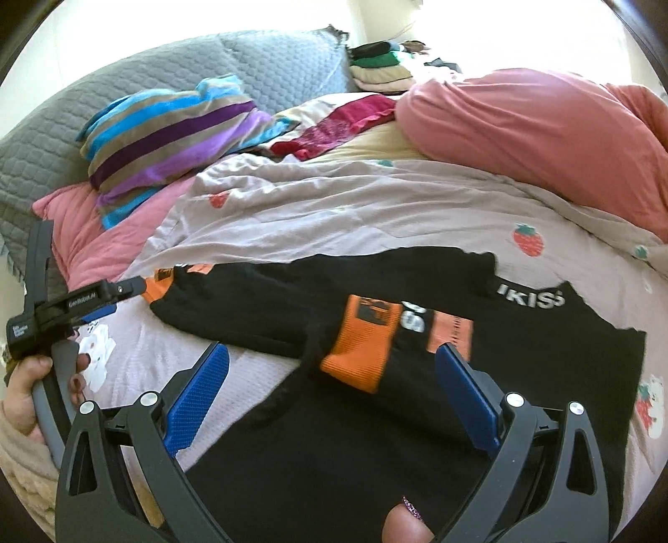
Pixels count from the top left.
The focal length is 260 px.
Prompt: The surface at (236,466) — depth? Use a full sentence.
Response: Relative to the camera, the surface at (236,466) sits at a depth of 15.3 cm.

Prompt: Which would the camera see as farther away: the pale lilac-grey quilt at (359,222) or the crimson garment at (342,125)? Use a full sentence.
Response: Comparing the crimson garment at (342,125) and the pale lilac-grey quilt at (359,222), the more distant object is the crimson garment.

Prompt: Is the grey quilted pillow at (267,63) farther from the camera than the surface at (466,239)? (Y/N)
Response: Y.

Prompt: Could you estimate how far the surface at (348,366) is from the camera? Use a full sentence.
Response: Relative to the camera, the surface at (348,366) sits at a depth of 19.7 cm.

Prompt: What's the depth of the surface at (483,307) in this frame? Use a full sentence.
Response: The depth of the surface at (483,307) is 24.2 cm.

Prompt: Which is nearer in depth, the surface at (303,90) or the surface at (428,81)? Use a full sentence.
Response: Of the surface at (303,90) and the surface at (428,81), the camera is closer to the surface at (428,81).

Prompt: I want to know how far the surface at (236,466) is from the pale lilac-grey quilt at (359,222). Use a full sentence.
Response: Between the surface at (236,466) and the pale lilac-grey quilt at (359,222), the distance is 35.7 cm.

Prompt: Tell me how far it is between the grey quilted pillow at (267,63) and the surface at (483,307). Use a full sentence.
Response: In the real scene, the grey quilted pillow at (267,63) and the surface at (483,307) are separated by 129.5 cm, point to point.

